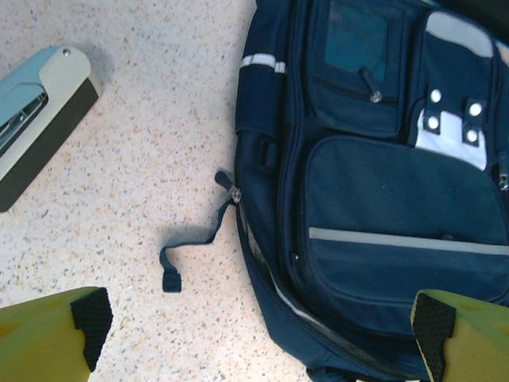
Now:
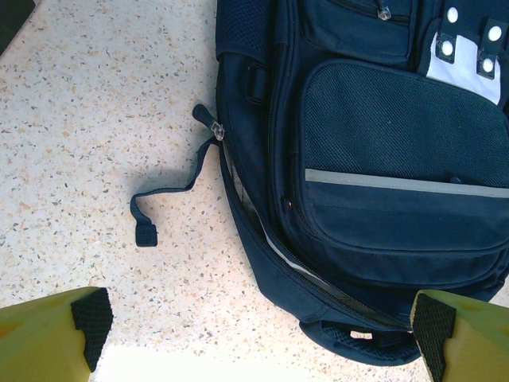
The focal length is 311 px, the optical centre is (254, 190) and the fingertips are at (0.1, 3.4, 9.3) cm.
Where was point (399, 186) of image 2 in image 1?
[395, 243]
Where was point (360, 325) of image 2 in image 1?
[361, 373]
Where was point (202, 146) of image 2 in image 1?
[222, 207]
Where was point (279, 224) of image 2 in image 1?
[287, 275]
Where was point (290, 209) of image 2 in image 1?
[297, 262]
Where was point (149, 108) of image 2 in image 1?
[179, 174]
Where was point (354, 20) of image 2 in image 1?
[350, 103]
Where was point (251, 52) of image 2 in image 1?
[264, 129]
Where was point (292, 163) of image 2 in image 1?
[298, 222]
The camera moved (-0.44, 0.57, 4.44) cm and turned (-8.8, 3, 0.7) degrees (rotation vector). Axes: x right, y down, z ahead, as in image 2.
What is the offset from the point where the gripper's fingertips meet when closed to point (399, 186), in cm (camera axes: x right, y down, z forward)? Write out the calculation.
Match in image 1: (395, 243)
Lens distortion: small
Corrected for the turn = (395, 243) rotated by (8.8, -3, -0.7) degrees = (374, 193)
Disparity in x = 374 − 399 = -25 px
Pixels from centre = 374 − 254 = 120 px
Depth = (focal length × move right − pixels from centre × move ahead) ÷ disparity = (311 × (-0.44) − 120 × 4.44) ÷ (-25) = (-136.84 − 532.8) ÷ (-25) = -669.64 ÷ (-25) = 26.8 cm
Right of the camera = (x − centre x) × depth ÷ focal length = (399 − 254) × 26.8 ÷ 311 = 12.5 cm
Down from the camera = (y − centre y) × depth ÷ focal length = (186 − 190) × 26.8 ÷ 311 = -0.3 cm
Offset = (right, down, depth) − fingertips = (12.5, -0.3, 26.8) − (0.1, 3.4, 9.3) = (12.4, -3.7, 17.5) cm
Would the fingertips close on that exact spot? no
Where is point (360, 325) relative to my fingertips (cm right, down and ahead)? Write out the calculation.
Match in image 1: (361, 373)
Lens distortion: small
Corrected for the turn = (361, 373) rotated by (8.8, -3, -0.7) degrees = (338, 310)
Disparity in x = 338 − 360 = -22 px
Pixels from centre = 338 − 254 = 84 px
Depth = (focal length × move right − pixels from centre × move ahead) ÷ disparity = (311 × (-0.44) − 84 × 4.44) ÷ (-22) = (-136.84 − 372.96) ÷ (-22) = -509.8 ÷ (-22) = 23.2 cm
Right of the camera ≈ 8.0 cm
Down from the camera ≈ 10.2 cm
Offset = (right, down, depth) − fingertips = (8.0, 10.2, 23.2) − (0.1, 3.4, 9.3) = (7.9, 6.8, 13.9) cm
Would the fingertips close on that exact spot? no
